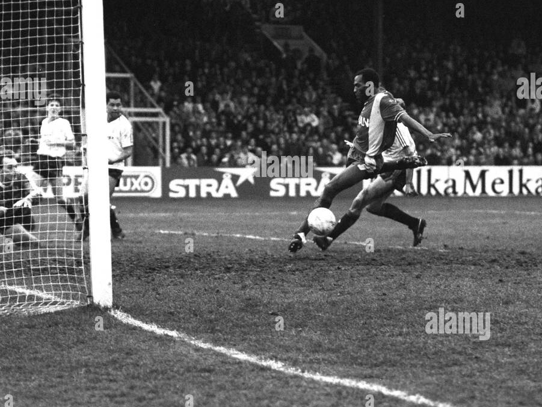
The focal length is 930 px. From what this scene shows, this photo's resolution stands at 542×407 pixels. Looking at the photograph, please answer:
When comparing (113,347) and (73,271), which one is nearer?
(113,347)

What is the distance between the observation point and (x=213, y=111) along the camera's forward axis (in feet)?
95.3

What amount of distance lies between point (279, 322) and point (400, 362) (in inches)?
54.6

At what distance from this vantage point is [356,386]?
4.96m

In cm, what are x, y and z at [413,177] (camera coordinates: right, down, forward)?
(428, -77, 2780)

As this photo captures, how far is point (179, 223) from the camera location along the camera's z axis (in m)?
16.9

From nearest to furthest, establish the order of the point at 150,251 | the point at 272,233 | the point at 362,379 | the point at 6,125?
the point at 362,379 < the point at 150,251 < the point at 272,233 < the point at 6,125

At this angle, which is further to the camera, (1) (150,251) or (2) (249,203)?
(2) (249,203)

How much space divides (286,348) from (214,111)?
2359 cm

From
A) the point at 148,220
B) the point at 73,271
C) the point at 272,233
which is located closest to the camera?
the point at 73,271

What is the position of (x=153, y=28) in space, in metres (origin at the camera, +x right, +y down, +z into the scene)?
(-3.94, -5.84, 31.01)

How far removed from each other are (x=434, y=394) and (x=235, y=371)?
1173 mm

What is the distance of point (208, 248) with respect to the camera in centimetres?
1205

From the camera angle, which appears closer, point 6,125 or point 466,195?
point 6,125

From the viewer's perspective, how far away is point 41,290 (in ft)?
27.0

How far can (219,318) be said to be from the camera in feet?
22.8

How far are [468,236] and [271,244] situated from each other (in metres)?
3.23

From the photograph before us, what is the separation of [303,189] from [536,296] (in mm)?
18993

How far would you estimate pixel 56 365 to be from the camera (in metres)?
5.48

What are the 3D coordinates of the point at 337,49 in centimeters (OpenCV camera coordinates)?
(241, -559, 3365)

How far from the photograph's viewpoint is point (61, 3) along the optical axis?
1012 inches

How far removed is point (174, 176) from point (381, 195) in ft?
49.6

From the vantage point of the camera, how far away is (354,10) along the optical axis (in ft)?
115
